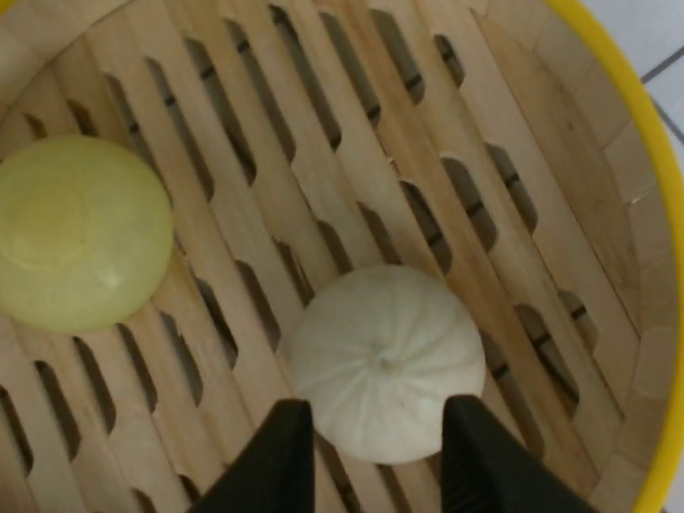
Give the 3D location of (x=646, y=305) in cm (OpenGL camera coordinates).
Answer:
(8.2, -1.3, -19.1)

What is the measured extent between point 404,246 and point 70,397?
115 millimetres

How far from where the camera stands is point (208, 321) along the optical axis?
22.5cm

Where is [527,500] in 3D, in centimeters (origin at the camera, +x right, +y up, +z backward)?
(2.1, -2.8, -8.2)

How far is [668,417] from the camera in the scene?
0.587 ft

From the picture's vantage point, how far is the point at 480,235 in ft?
0.732

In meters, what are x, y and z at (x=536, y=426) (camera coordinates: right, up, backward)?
(0.056, -0.049, -0.206)

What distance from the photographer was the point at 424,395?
18.5 cm

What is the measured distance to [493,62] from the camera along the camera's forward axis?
218 millimetres

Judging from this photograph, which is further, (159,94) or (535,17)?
(159,94)

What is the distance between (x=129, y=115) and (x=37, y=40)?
3.4 centimetres

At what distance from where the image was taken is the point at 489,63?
0.219 m

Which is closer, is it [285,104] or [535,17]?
[535,17]

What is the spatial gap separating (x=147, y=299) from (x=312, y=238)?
5.4cm

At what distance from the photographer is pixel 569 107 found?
0.203 m

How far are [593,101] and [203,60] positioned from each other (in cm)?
12.3

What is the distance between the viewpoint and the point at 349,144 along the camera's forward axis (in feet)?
0.745

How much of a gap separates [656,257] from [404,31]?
103 mm

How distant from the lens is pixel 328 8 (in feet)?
0.754

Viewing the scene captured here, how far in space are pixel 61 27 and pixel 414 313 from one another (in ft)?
0.469
